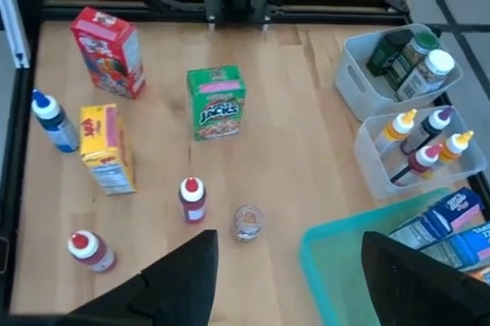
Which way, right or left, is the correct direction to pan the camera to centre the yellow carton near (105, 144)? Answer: left
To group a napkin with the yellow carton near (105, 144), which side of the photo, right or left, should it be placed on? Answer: left
